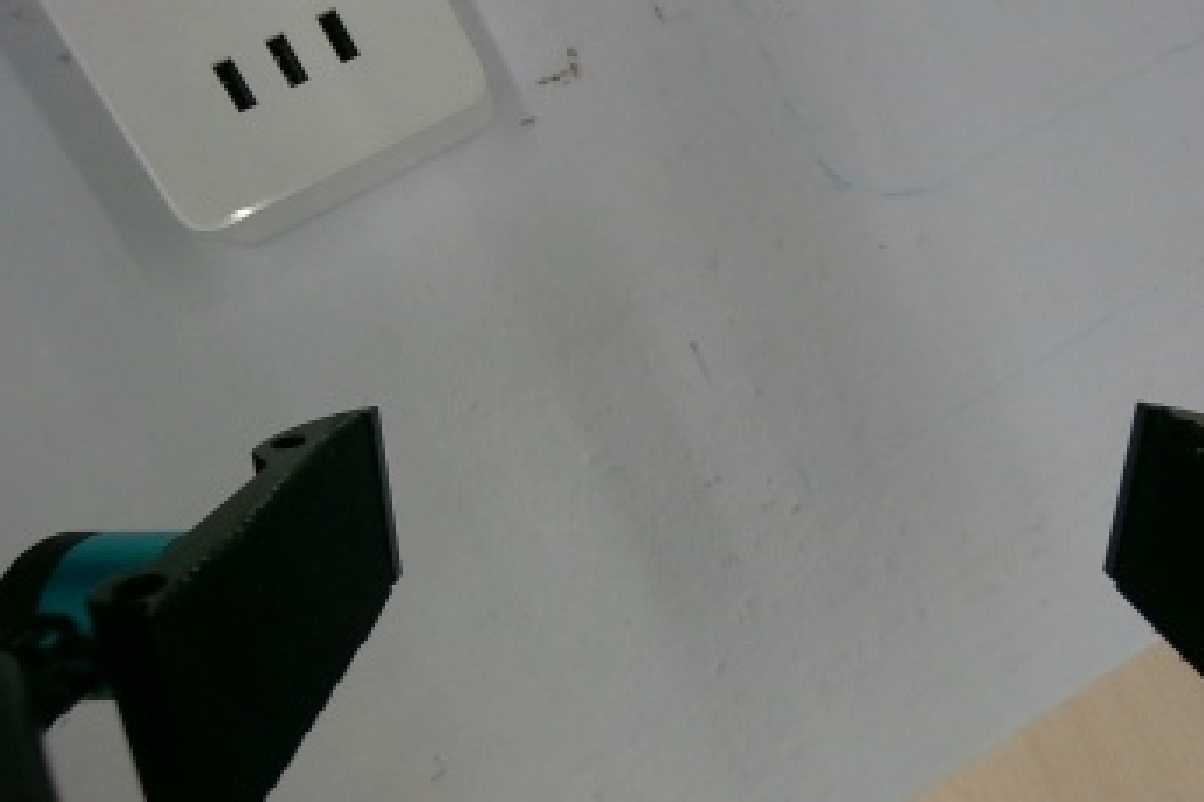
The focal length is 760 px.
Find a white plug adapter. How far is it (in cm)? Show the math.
Pixel: (288, 82)
Endpoints: (106, 105), (488, 105)
Span in pixels = 488 - 106 = 382 px
True span ≈ 9.1 cm
Distance = focal length * true span / span in pixels = 760 * 9.1 / 382 = 18.1 cm
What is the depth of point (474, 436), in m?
0.235
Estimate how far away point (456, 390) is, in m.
0.232
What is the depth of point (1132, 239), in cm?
26.6
